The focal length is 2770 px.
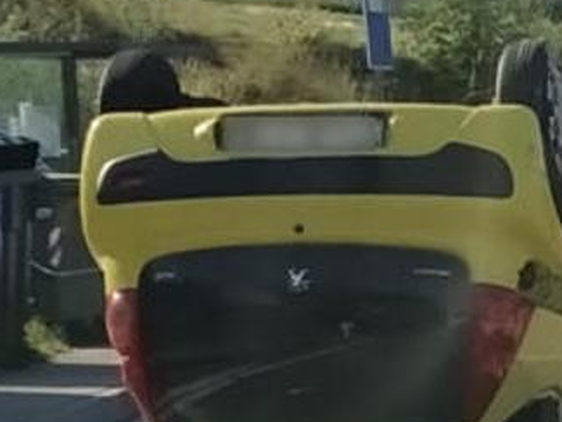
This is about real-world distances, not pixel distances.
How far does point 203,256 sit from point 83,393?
7.82m

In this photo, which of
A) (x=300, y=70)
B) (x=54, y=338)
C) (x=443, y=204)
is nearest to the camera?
(x=443, y=204)

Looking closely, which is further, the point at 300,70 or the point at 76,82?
the point at 300,70

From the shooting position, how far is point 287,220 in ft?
30.7

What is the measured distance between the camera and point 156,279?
31.4ft

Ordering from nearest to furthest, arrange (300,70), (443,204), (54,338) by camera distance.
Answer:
(443,204)
(54,338)
(300,70)

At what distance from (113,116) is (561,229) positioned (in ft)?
5.24

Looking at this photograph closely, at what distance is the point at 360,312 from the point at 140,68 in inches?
60.1

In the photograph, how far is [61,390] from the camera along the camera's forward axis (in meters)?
17.4

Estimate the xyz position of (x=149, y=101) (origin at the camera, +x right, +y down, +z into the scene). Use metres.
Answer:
(-0.49, -0.41, 10.38)

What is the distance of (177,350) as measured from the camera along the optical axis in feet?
31.5

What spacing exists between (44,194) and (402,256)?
11215 mm

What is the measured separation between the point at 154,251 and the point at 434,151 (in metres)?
1.04

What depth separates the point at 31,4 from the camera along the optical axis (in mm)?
37200

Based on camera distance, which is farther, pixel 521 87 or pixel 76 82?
pixel 76 82

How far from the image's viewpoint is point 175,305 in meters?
9.56

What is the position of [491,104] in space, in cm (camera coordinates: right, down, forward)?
(73, -37, 961)

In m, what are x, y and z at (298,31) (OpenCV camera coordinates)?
(0.22, -2.30, 35.63)

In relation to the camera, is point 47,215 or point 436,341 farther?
point 47,215

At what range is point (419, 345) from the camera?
30.7 feet

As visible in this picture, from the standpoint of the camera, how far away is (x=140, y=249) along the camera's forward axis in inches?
376

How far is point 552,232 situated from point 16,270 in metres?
10.4

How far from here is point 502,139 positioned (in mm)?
9252
